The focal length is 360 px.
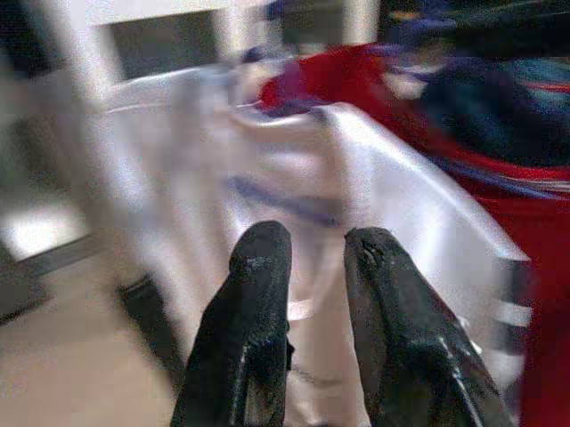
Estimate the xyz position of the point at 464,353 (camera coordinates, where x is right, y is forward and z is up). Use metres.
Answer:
(0.029, 0.059, -0.023)

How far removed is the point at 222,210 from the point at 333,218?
0.265 ft

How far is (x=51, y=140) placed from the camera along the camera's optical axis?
934mm

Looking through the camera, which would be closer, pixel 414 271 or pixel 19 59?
pixel 414 271

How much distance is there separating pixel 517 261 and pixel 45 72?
0.97m

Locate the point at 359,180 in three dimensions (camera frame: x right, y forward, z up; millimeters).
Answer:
(40, 194, 18)

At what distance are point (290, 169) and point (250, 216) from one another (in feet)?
0.16

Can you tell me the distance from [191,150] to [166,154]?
17 mm

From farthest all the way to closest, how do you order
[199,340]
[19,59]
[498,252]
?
1. [19,59]
2. [498,252]
3. [199,340]

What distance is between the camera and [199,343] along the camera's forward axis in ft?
0.20

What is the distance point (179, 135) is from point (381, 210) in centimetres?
13.0

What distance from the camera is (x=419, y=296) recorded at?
6.5 centimetres

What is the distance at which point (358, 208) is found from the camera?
0.20m

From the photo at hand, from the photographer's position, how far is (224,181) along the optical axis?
23.6 cm

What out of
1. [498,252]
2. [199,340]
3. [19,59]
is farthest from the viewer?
[19,59]

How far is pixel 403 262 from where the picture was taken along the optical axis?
0.07m

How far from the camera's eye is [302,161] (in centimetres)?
20.7

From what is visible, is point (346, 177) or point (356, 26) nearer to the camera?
point (346, 177)

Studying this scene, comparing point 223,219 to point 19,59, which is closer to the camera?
point 223,219

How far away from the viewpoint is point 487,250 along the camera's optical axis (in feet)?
0.60

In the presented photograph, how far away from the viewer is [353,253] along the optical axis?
0.282 ft

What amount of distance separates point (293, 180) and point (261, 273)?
14.8cm

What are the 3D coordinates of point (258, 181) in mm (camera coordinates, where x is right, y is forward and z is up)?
(-17, 229, 20)
